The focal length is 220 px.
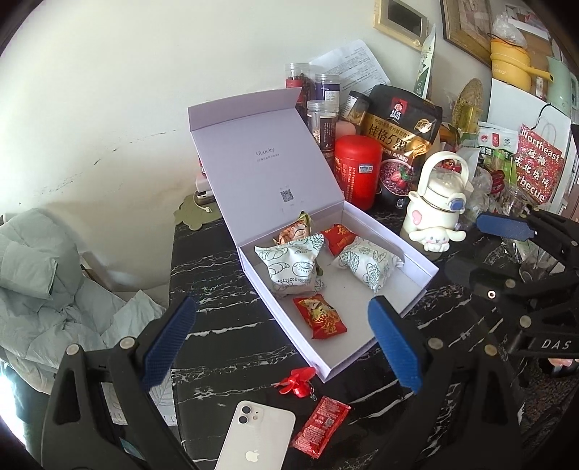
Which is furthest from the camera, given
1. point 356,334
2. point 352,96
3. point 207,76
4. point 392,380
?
point 352,96

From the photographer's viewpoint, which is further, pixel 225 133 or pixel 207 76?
pixel 207 76

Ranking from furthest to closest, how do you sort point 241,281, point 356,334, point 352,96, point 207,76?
point 352,96
point 207,76
point 241,281
point 356,334

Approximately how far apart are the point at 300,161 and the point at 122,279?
76.8cm

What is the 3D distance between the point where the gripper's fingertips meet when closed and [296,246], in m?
0.163

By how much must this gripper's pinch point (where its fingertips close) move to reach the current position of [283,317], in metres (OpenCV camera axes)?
(0.002, 0.069, 0.125)

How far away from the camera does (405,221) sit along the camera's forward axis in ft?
1.160

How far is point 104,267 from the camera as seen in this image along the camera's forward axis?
616mm

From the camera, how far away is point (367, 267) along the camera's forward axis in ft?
1.001

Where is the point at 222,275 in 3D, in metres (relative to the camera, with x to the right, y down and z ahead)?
(-0.103, 0.075, 0.366)

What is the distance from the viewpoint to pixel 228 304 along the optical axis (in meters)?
0.322

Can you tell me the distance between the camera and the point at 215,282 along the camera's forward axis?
0.356 meters

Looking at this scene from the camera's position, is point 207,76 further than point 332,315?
Yes

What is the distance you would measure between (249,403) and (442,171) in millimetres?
423

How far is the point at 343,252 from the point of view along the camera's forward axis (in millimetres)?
331

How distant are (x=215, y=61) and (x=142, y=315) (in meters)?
0.709

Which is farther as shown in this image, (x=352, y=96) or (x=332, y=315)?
(x=352, y=96)

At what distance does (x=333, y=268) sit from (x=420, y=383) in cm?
31.3

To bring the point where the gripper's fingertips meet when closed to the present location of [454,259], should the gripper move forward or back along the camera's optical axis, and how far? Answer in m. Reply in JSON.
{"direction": "back", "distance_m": 0.025}

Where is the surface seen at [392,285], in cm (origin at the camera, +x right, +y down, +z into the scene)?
(17.8, 8.7, 32.2)

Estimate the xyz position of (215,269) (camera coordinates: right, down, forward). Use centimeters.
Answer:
(-12.0, 6.6, 37.8)

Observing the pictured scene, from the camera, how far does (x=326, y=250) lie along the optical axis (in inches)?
15.30

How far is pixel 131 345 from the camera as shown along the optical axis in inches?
2.42

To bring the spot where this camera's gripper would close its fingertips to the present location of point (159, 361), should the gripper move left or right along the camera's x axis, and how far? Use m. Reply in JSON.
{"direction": "left", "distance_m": 0.048}

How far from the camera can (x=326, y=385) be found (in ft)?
0.725

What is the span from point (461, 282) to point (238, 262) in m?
0.343
